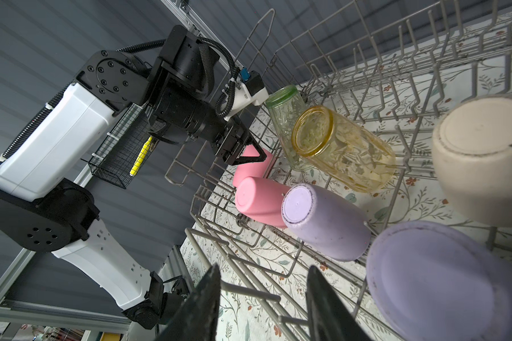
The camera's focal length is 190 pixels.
Q: With only the camera's flash as light, would the pink opaque plastic tumbler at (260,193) receive less flash light than the lilac cup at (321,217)?
A: yes
Q: If pixel size alone were used to judge real size, would that method underestimate or overestimate the lilac cup relative to the pink opaque plastic tumbler?
A: overestimate
